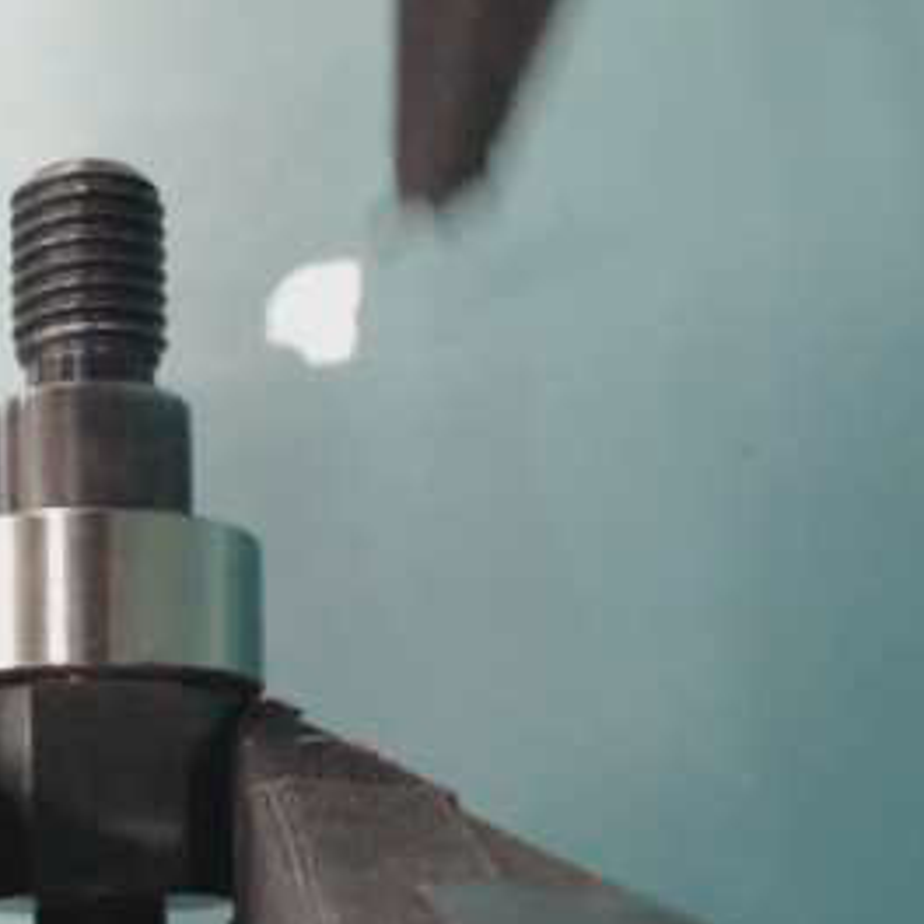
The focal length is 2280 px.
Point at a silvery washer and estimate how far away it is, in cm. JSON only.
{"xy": [89, 603], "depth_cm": 15.5}
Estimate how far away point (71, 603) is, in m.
0.155
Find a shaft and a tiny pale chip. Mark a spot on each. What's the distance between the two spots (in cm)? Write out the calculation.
Shaft: pixel (89, 281), depth ≈ 16.2 cm
Tiny pale chip: pixel (320, 306), depth ≈ 27.5 cm
Difference in the image plane ≈ 3.1 cm
Depth difference = 27.5 - 16.2 = 11.3 cm
Straight-line distance = √(difference in the image plane² + depth difference²) = √(3.1² + 11.3²) = 11.7 cm
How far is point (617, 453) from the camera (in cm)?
25.7
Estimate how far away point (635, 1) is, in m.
0.285
